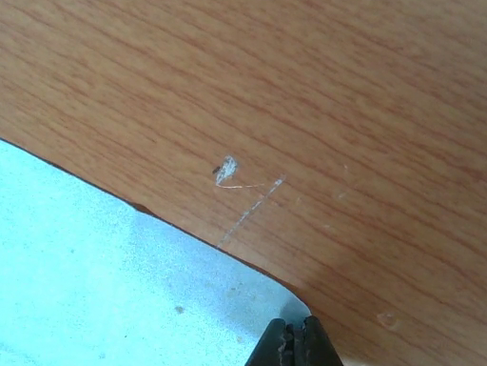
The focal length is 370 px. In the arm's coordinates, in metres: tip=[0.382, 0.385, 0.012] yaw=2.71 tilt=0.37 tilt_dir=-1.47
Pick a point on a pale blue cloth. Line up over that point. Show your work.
Pale blue cloth: pixel (93, 352)
Going straight down, the gripper lands at: (295, 329)
Offset right in the picture ≈ -0.061 m
Offset up in the picture ≈ -0.013 m
Picture right, in the arm's axes = (cos(yaw), sin(yaw)) = (cos(2.71), sin(2.71)) = (-0.908, 0.418)
Picture up, in the arm's axes = (-sin(yaw), cos(yaw)) = (-0.418, -0.908)
Move = offset right * picture right + offset up * picture up = -0.061 * (-0.908, 0.418) + (-0.013) * (-0.418, -0.908) = (0.061, -0.014) m
Goal = tip + move = (0.382, 0.385) + (0.061, -0.014) = (0.443, 0.371) m
Distance to move = sqrt(0.061^2 + (-0.014)^2) = 0.063 m
Lined up before moving (within 0.02 m)? 0.063 >= 0.02, so no
